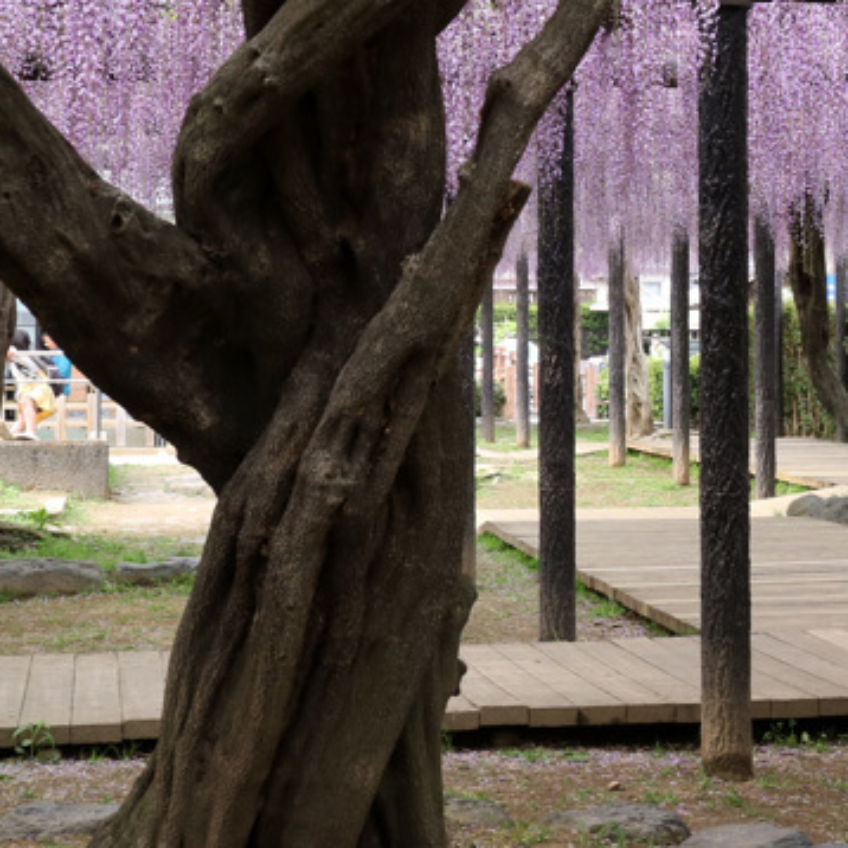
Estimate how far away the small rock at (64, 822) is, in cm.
459.0
